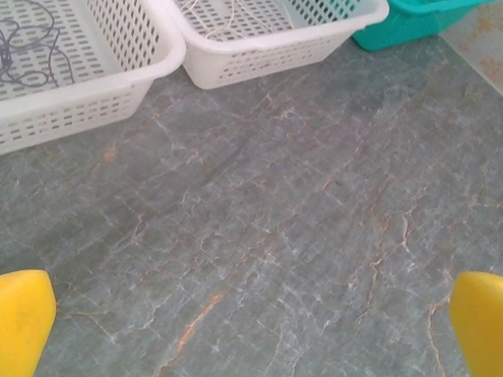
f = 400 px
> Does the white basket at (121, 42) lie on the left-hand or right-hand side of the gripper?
left
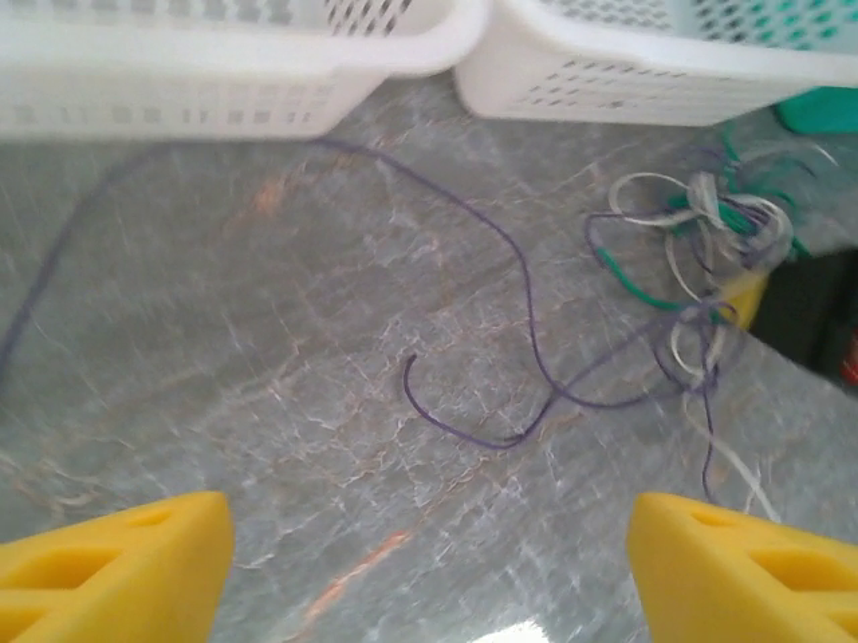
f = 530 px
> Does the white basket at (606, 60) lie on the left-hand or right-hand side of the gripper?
right
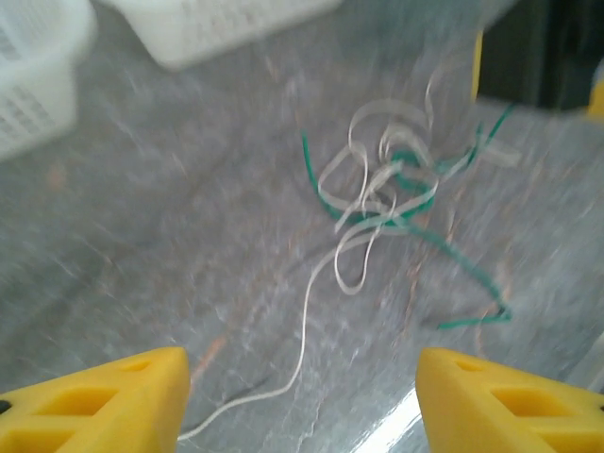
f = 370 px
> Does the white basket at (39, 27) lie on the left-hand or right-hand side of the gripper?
left
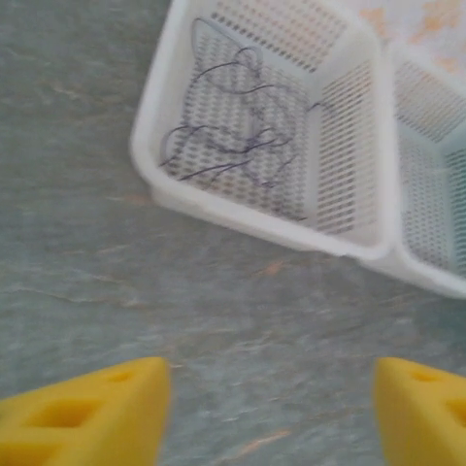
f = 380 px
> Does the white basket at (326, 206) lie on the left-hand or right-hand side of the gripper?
right
